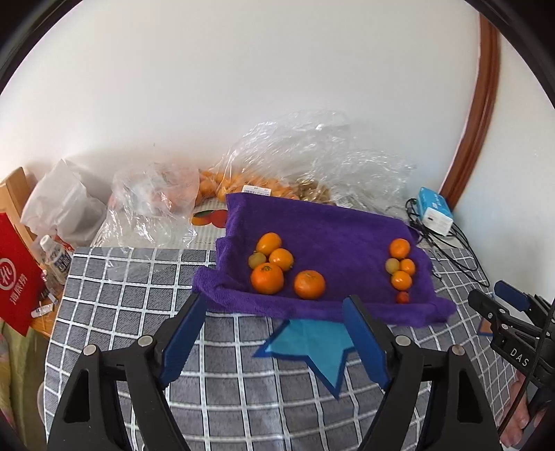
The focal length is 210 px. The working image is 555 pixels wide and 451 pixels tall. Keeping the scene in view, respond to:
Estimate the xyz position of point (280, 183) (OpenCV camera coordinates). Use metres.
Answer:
(0.013, -0.115, 0.417)

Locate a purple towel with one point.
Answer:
[326,226]

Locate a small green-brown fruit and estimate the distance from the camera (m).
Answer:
(257, 259), 0.291 m

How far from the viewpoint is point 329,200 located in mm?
405

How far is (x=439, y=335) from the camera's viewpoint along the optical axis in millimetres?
241

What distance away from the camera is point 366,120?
1.341 ft

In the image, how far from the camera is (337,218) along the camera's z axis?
0.389 m

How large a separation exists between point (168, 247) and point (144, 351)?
26.8cm

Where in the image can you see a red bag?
(16, 274)

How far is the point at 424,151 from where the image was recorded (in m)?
0.459

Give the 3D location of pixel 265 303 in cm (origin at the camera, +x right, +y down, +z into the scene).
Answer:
(-0.9, 7.2, 24.0)

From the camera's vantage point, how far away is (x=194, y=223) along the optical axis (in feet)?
1.197

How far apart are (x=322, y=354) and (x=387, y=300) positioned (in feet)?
0.445

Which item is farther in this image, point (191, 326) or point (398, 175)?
point (398, 175)

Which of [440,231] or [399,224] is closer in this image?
[399,224]

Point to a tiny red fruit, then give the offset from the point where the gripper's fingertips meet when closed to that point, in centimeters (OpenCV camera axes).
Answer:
(402,297), offset (19.6, 5.2, 14.2)

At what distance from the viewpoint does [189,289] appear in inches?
10.49

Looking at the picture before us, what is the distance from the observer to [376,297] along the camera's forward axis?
11.30 inches

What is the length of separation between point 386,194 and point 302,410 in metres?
0.477

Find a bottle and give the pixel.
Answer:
(56, 257)

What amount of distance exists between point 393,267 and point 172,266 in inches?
13.62

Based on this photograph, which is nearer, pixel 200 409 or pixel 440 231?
pixel 200 409
